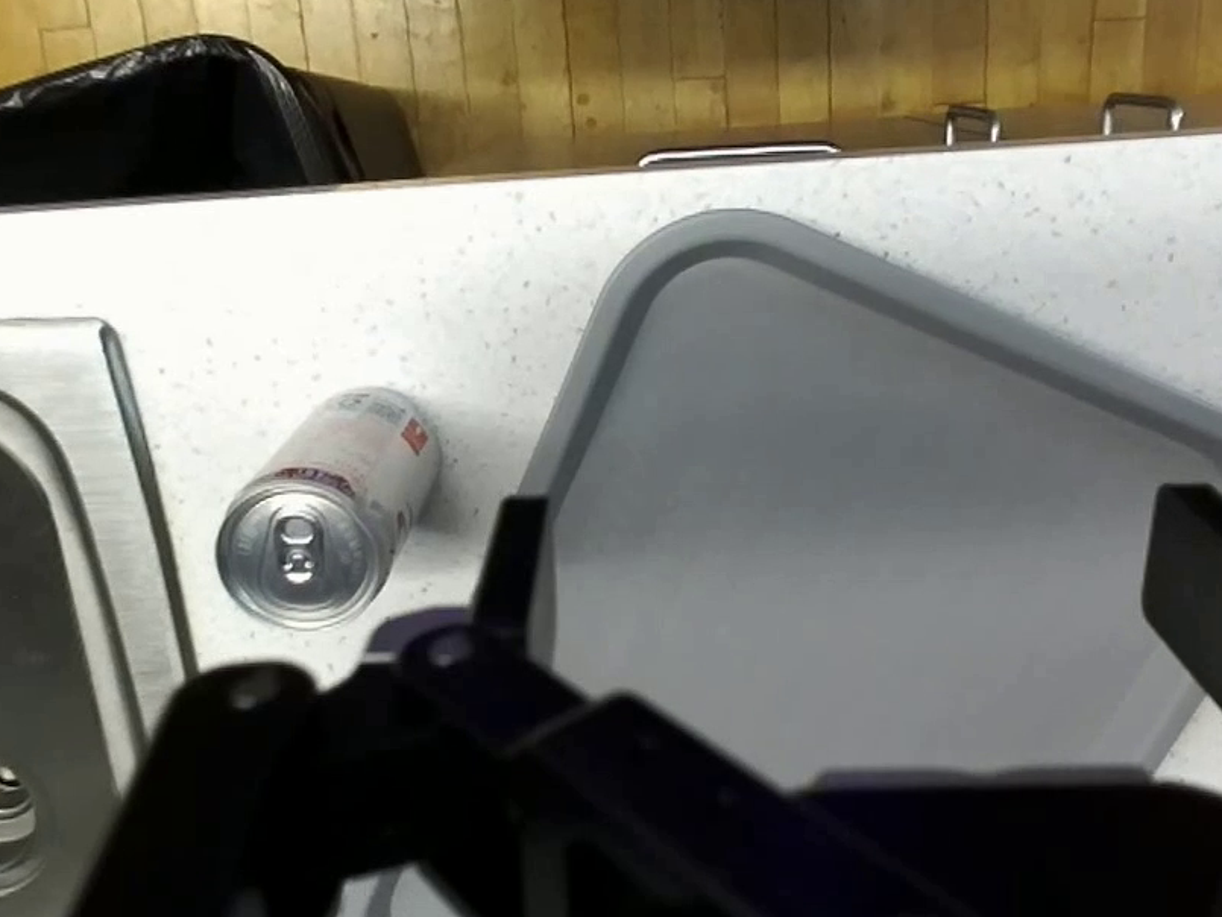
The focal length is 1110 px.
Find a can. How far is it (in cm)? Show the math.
Pixel: (319, 518)
Edges: (275, 455), (391, 562)
Apparent size = sqrt((391 - 275)^2 + (562 - 455)^2) = 158 px
Physical size ≈ 5.3 cm
Depth = focal length * physical size / apparent size = 1110 * 5.3 / 158 = 37.2 cm
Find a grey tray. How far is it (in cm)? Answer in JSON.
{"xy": [852, 469], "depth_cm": 46.1}
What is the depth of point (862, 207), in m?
0.433
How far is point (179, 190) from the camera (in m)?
0.809
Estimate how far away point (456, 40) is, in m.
1.239
